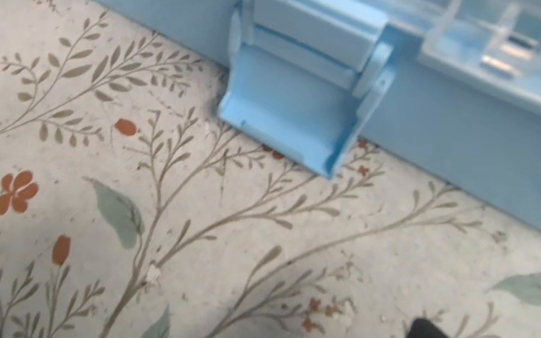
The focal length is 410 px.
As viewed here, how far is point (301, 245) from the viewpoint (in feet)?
0.499

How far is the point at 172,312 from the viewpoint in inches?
5.57

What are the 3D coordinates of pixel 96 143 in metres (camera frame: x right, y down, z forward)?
(-0.070, -0.010, 0.155)

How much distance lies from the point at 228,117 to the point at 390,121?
0.056m

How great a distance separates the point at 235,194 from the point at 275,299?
0.036 meters

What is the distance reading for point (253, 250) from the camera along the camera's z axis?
15.0 centimetres

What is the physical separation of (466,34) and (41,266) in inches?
5.76

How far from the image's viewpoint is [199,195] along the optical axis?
0.502 ft

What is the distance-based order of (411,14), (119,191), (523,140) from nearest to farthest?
1. (411,14)
2. (523,140)
3. (119,191)

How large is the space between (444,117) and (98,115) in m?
0.124

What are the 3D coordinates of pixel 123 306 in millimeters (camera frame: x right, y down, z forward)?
(-51, 43, 140)

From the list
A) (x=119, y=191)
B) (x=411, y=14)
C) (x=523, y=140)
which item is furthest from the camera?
(x=119, y=191)

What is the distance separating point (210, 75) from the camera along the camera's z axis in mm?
168

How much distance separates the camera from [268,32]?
0.372 feet

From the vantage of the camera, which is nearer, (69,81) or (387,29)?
(387,29)

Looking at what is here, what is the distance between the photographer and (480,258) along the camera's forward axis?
157 millimetres

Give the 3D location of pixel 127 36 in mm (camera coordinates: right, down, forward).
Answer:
(-65, -56, 170)

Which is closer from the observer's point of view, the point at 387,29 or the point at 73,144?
the point at 387,29

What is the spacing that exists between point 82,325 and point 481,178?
0.139m

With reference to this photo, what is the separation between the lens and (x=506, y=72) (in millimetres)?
93

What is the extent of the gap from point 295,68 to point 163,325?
0.090 meters

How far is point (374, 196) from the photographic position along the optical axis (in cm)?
16.0

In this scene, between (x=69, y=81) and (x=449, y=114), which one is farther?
(x=69, y=81)
